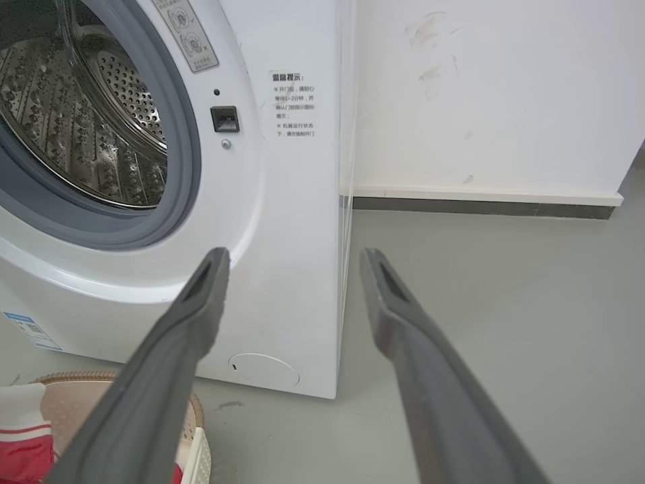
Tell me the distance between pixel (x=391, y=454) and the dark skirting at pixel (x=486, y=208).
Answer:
About 71 centimeters.
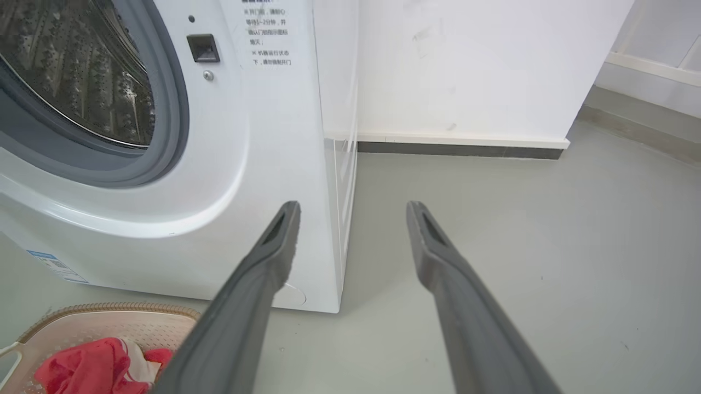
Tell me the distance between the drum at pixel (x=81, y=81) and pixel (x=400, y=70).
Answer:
About 76 centimeters.
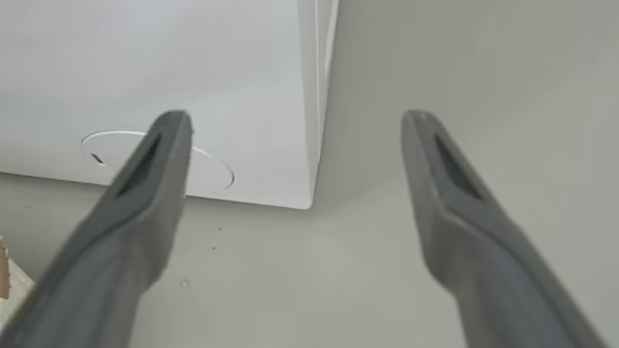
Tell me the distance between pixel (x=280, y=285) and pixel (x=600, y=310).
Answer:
About 25 centimeters.
